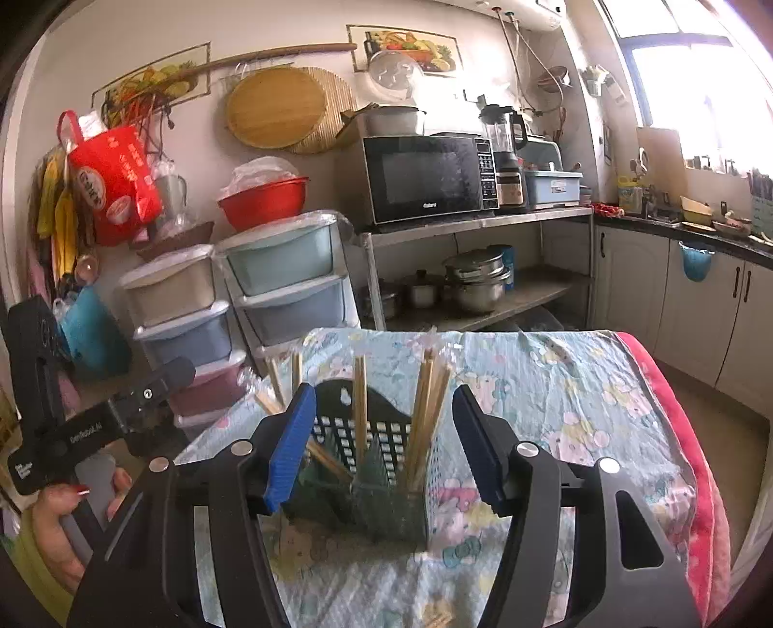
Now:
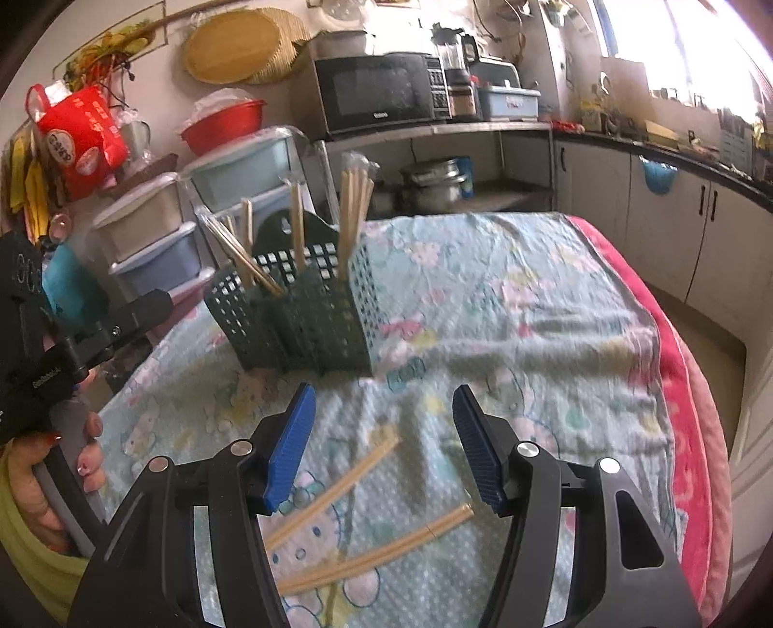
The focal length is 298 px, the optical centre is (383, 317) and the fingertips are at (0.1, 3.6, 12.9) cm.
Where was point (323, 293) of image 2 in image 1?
[385, 480]
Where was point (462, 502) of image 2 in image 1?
out of view
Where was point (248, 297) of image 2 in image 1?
[303, 479]
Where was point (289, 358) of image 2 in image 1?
[341, 523]
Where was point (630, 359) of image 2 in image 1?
[667, 525]
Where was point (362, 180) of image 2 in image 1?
[440, 373]
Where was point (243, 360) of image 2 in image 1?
[288, 510]
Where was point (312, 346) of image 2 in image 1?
[368, 519]
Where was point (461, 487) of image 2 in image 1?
out of view
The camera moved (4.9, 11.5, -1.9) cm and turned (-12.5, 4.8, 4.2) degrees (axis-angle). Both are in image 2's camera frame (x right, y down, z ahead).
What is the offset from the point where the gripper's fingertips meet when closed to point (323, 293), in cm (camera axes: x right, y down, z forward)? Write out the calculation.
Same point in image 1: (385, 480)
Lens distortion: too large to triangulate
Depth by eye ≈ 25.1 cm
Right of the camera = (x - centre x) * depth / focal length = (323 - 383) * 25.1 / 298 = -5.1 cm
Down from the camera = (y - centre y) * depth / focal length = (293 - 317) * 25.1 / 298 = -2.0 cm
From the fingertips = (right, down, depth) - fingertips = (-5.1, -2.0, 25.1) - (0.1, 3.6, 12.9) = (-5.2, -5.6, 12.2) cm
Between the fingers? no
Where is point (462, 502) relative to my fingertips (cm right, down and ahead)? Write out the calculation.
Same point in image 1: out of view, so can't triangulate
Depth by eye ≈ 17.2 cm
Right of the camera ≈ 5.5 cm
Down from the camera ≈ 12.9 cm
From the fingertips = (right, down, depth) - fingertips = (5.5, 12.9, 17.2) - (0.1, 3.6, 12.9) = (5.4, 9.3, 4.3) cm
Between the fingers? no
